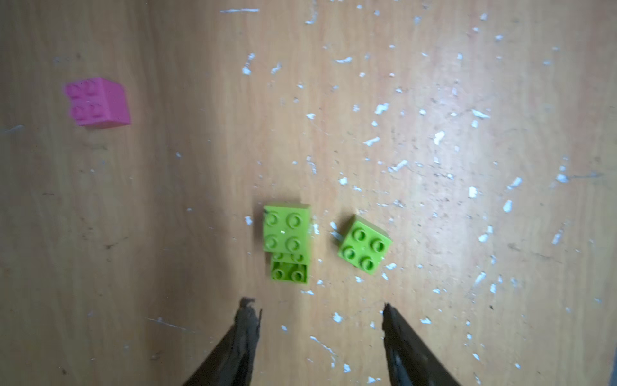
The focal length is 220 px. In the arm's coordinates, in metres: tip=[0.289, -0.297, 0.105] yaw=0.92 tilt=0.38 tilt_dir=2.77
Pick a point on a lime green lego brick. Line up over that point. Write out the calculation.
Lime green lego brick: pixel (292, 272)
Spot straight below the gripper: (328, 244)
Error right in the picture ≈ -0.027 m
Error up in the picture ≈ -0.016 m
Picture right, in the arm's axes = (cos(yaw), sin(yaw)) = (cos(0.92), sin(0.92)) = (0.606, 0.796)
Picture up, in the arm's axes = (-sin(yaw), cos(yaw)) = (-0.796, 0.606)
Move = error right × picture right + error up × picture up = -0.027 × (0.606, 0.796) + (-0.016) × (-0.796, 0.606) = (-0.004, -0.031) m
Goal = tip + move = (0.289, -0.297) + (-0.004, -0.031) = (0.285, -0.328) m
Length of the move = √((-0.004)² + (-0.031)²) = 0.031 m
Lined up to begin with (within 0.02 m)? 0.031 ≥ 0.02, so no
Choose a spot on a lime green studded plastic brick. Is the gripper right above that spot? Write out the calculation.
Lime green studded plastic brick: pixel (365, 245)
Spot straight below the gripper: (328, 244)
Error right in the picture ≈ 0.030 m
Error up in the picture ≈ 0.007 m
Picture right, in the arm's axes = (cos(yaw), sin(yaw)) = (cos(0.92), sin(0.92)) = (0.606, 0.796)
Picture up, in the arm's axes = (-sin(yaw), cos(yaw)) = (-0.796, 0.606)
Move = error right × picture right + error up × picture up = 0.030 × (0.606, 0.796) + 0.007 × (-0.796, 0.606) = (0.013, 0.028) m
Goal = tip + move = (0.289, -0.297) + (0.013, 0.028) = (0.302, -0.269) m
Length of the move = √(0.013² + 0.028²) = 0.031 m
Lined up (within 0.02 m)? 0.031 ≥ 0.02, so no
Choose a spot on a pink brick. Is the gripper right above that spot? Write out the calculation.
Pink brick: pixel (99, 107)
Spot straight below the gripper: (328, 244)
Error right in the picture ≈ -0.179 m
Error up in the picture ≈ 0.108 m
Picture right, in the arm's axes = (cos(yaw), sin(yaw)) = (cos(0.92), sin(0.92)) = (0.606, 0.796)
Picture up, in the arm's axes = (-sin(yaw), cos(yaw)) = (-0.796, 0.606)
Move = error right × picture right + error up × picture up = -0.179 × (0.606, 0.796) + 0.108 × (-0.796, 0.606) = (-0.194, -0.077) m
Goal = tip + move = (0.289, -0.297) + (-0.194, -0.077) = (0.095, -0.374) m
Length of the move = √((-0.194)² + (-0.077)²) = 0.209 m
Lined up (within 0.02 m)? 0.209 ≥ 0.02, so no
